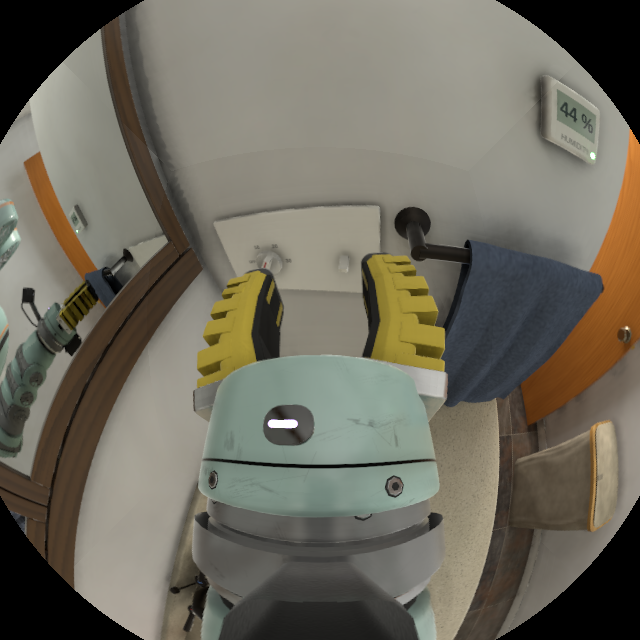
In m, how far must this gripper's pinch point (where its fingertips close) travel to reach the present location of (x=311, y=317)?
0.245

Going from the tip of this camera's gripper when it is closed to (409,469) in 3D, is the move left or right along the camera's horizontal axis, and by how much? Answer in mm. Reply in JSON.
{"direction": "right", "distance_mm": 17}

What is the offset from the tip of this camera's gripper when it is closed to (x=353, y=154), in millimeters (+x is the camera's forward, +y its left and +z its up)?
(45, -31, 140)

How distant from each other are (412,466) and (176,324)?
1.084 ft

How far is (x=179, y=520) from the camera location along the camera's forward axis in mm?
218

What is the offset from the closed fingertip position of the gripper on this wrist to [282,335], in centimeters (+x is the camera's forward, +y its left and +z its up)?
(31.0, 7.3, -4.4)

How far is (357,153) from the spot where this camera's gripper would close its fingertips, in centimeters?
15.0

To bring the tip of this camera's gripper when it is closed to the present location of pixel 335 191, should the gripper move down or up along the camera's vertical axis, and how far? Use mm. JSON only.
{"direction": "up", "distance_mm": 116}

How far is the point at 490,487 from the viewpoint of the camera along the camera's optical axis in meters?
0.253

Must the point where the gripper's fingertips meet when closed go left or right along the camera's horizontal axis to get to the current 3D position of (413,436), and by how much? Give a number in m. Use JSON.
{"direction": "right", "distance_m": 0.020}

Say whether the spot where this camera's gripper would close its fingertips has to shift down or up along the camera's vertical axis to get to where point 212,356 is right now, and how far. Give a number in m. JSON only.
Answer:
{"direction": "down", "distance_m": 0.027}

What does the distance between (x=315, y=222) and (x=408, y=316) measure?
18.5cm

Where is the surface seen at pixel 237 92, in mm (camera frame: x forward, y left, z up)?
(120, 80, 222)

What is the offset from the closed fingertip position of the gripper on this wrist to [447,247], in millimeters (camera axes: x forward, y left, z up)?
(38, -107, 47)

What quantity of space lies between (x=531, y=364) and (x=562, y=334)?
0.065 metres

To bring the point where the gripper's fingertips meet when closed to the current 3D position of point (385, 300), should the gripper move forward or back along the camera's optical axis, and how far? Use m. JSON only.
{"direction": "back", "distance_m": 0.035}

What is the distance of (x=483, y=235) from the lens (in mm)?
181

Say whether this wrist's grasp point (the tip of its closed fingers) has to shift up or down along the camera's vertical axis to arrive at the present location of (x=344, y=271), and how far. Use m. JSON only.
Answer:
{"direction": "up", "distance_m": 0.040}

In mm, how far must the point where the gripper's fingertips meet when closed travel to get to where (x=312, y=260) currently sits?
158

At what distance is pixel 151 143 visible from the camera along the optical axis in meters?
0.158
